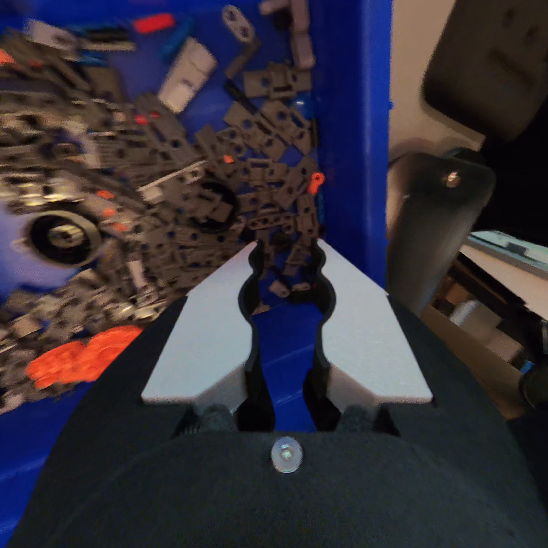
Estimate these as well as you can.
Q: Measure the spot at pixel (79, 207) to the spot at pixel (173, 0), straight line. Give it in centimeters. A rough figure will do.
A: The distance separating the spot at pixel (79, 207) and the spot at pixel (173, 0) is roughly 10 cm.
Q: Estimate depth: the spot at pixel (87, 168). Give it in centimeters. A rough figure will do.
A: Seen from the camera, the spot at pixel (87, 168) lies at a depth of 13 cm.
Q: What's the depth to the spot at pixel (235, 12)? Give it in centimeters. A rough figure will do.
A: In this image, the depth of the spot at pixel (235, 12) is roughly 13 cm.
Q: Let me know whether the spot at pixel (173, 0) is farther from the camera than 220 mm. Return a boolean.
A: false
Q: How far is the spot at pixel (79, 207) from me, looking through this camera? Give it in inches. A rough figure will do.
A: From the lens, the spot at pixel (79, 207) is about 5 in away.
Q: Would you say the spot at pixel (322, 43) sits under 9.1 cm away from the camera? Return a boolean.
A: false
